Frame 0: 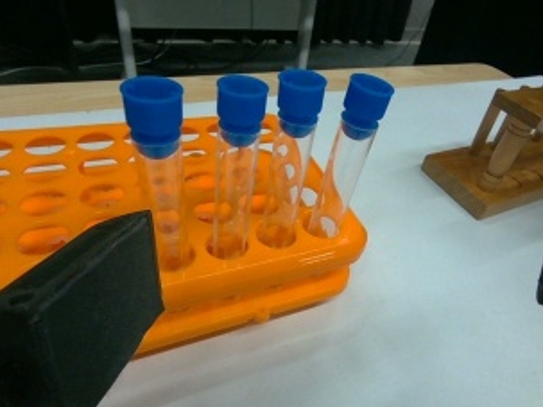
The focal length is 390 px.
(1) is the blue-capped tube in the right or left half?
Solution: Right.
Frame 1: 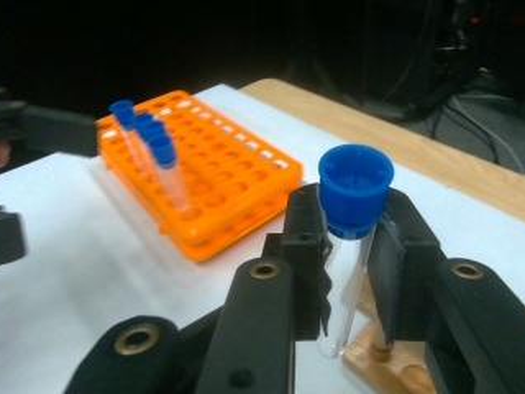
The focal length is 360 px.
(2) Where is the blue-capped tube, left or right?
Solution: Left.
